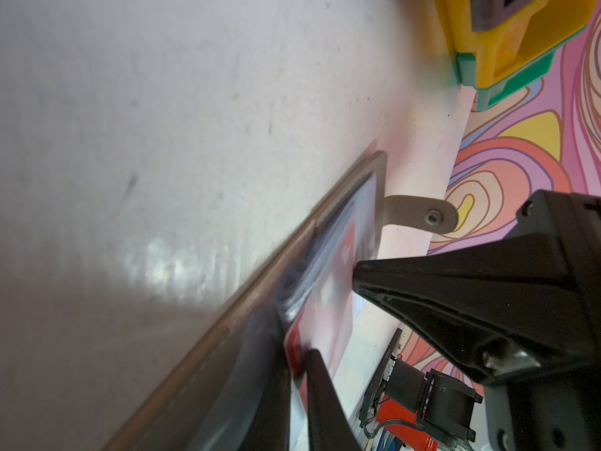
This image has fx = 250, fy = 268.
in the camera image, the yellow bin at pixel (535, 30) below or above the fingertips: above
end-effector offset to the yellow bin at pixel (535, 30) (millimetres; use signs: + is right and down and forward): 181, -124, 166
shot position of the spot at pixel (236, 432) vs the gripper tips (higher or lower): lower
